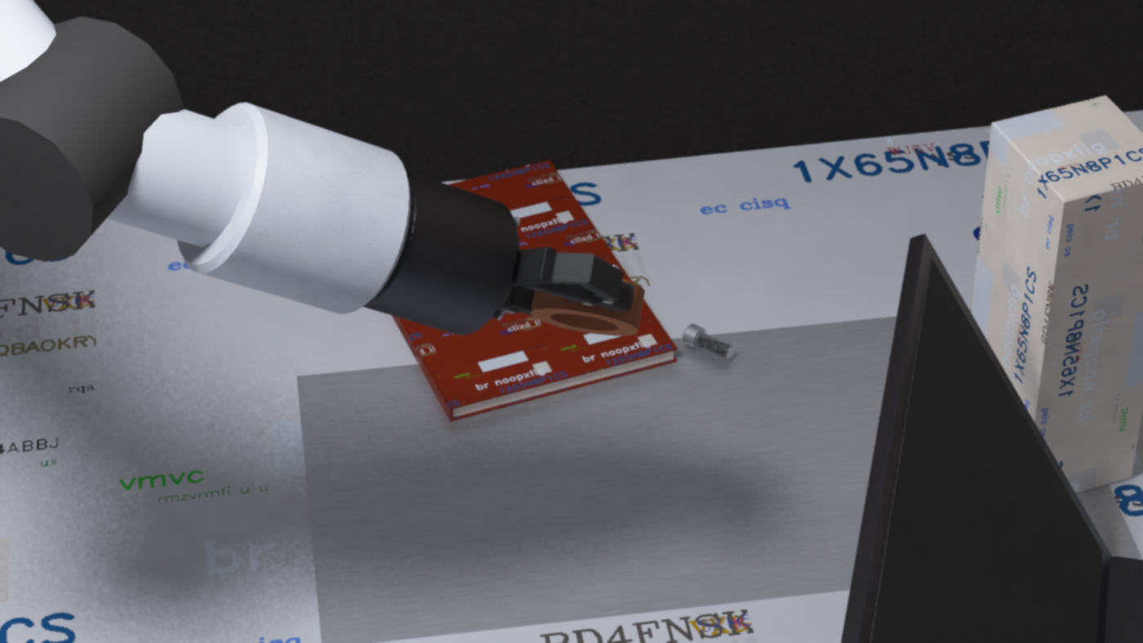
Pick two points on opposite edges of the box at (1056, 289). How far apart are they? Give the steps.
True size ≈ 18.4 cm
Opposite edges: (1056, 107), (1056, 460)
Size in pixels = 460 − 107 = 353 px
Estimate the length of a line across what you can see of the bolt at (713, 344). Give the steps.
True size ≈ 3.1 cm
Opposite edges: (684, 331), (733, 353)
Size in pixels = √((733 − 684)² + (353 − 331)²) = 54 px
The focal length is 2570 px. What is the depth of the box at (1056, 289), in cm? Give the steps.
Distance = focal length × true size / size in pixels = 2570 × 18.4 / 353 = 134.0 cm
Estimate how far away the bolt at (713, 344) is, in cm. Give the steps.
Distance = focal length × true size / size in pixels = 2570 × 3.1 / 54 = 147.5 cm
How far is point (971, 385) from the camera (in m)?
1.183
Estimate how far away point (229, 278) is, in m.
1.075
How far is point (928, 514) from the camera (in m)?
1.090
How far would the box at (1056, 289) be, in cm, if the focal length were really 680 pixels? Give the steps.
Distance = focal length × true size / size in pixels = 680 × 18.4 / 353 = 35.4 cm
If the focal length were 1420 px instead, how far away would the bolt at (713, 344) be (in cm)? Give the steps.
Distance = focal length × true size / size in pixels = 1420 × 3.1 / 54 = 81.5 cm
